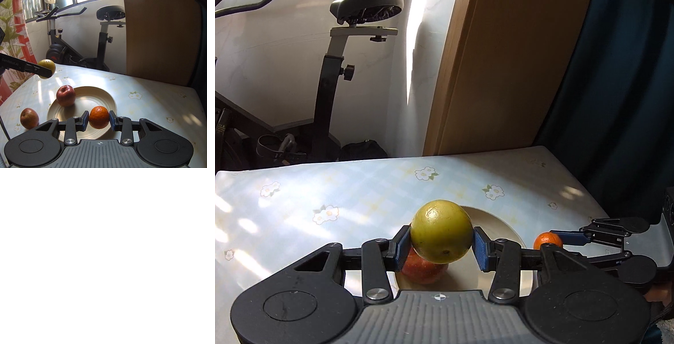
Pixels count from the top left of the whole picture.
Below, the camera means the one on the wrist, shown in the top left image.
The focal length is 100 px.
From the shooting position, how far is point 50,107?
0.271m

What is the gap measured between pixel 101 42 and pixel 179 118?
0.724 meters

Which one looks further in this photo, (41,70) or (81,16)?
(81,16)

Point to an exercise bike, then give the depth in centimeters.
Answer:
[101, 47], 73.8 centimeters

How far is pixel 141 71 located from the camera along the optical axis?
39.2 centimetres

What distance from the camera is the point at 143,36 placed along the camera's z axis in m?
0.296

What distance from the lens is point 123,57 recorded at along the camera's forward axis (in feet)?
3.335

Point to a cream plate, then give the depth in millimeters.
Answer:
(114, 102), 260 millimeters

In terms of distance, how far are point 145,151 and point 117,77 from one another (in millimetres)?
375

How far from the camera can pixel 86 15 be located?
2.743 feet

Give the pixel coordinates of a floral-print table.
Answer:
(155, 98)

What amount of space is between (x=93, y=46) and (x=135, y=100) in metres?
0.975

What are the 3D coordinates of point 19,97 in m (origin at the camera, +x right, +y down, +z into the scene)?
(-0.408, 0.038, 0.371)

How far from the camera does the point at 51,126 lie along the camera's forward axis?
7.4 cm

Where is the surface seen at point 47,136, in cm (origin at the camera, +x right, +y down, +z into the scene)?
(-3.8, 3.4, 5.7)

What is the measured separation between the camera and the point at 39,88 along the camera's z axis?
16.13 inches

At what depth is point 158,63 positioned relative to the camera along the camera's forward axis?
0.333m

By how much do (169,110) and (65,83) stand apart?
0.414 metres

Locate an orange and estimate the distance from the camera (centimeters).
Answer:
(99, 117), 12.6 centimeters

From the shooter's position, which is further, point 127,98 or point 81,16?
point 81,16

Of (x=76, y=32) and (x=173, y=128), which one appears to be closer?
(x=173, y=128)
